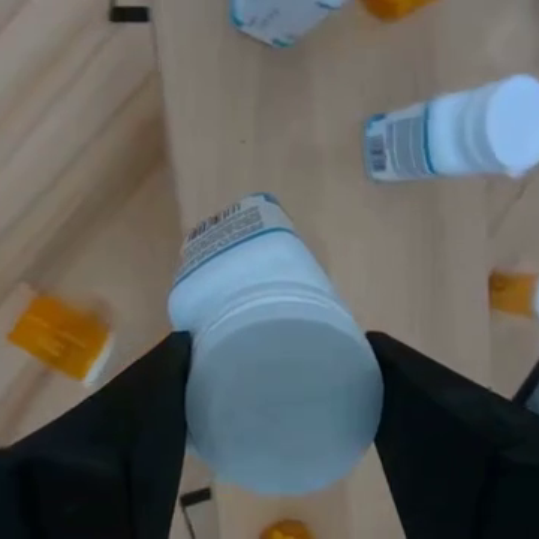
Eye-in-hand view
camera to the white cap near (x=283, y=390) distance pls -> 8.8 cm.
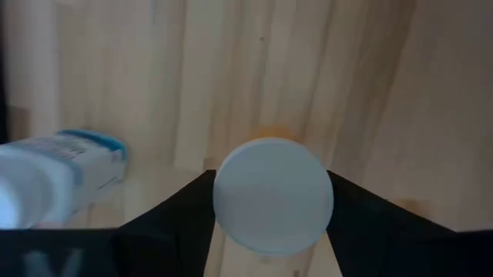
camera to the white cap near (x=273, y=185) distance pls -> 8.6 cm.
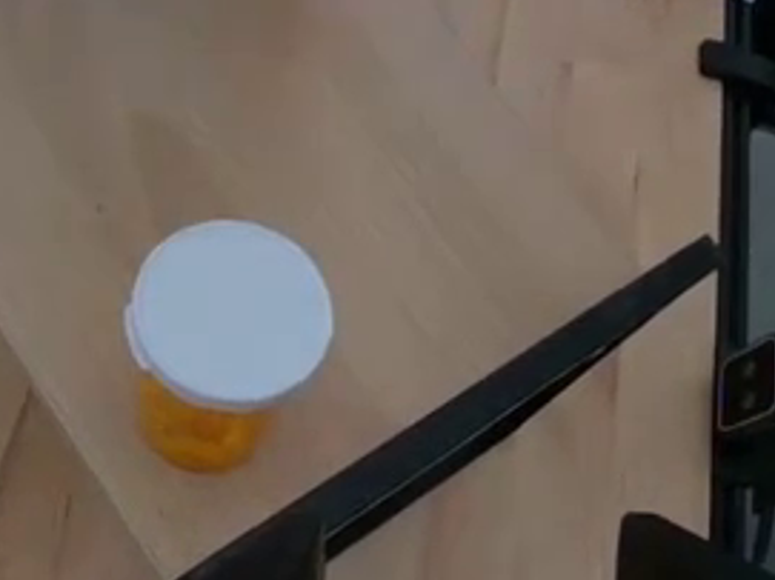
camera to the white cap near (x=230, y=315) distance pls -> 20.7 cm.
